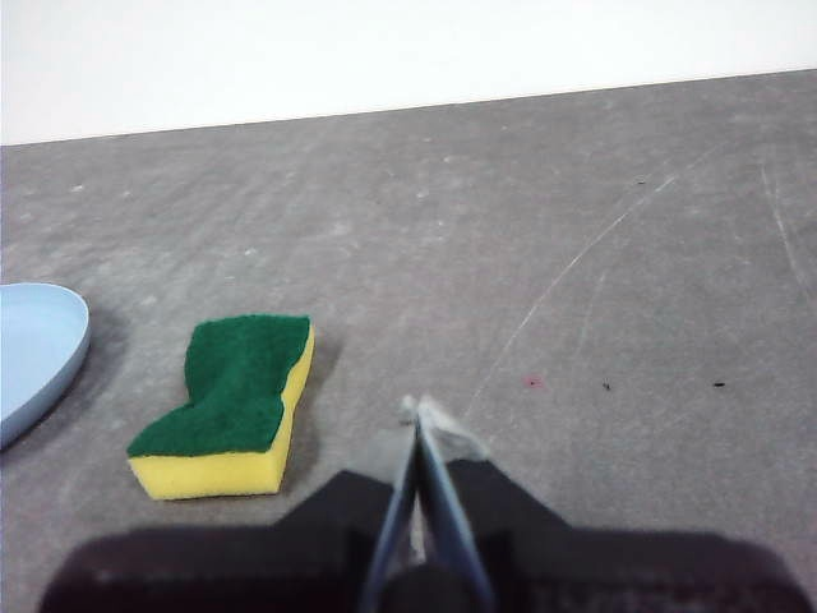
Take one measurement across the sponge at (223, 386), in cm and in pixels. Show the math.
Physical span ~ 9.9 cm
Edge pixels: (196, 496), (241, 316)
Span in the image = sqrt((241 - 196)**2 + (496 - 316)**2) = 186 px
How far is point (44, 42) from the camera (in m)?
0.791
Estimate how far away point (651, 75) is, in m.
0.718
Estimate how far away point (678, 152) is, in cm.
53.1
